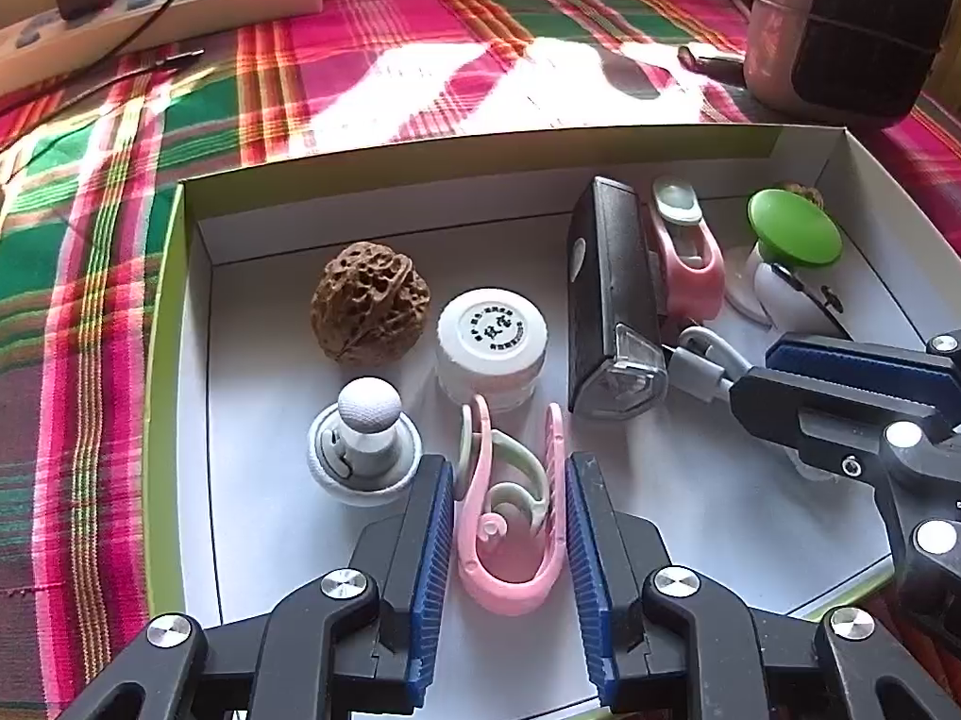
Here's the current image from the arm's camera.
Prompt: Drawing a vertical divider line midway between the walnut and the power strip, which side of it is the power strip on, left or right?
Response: Left

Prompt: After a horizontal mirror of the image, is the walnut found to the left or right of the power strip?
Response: Left

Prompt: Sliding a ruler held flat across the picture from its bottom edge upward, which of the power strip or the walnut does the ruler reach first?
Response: The walnut

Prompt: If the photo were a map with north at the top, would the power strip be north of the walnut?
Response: Yes

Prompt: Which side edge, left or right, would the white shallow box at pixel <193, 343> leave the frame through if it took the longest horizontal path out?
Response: Right

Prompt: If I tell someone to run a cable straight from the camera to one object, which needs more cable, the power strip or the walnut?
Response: The power strip

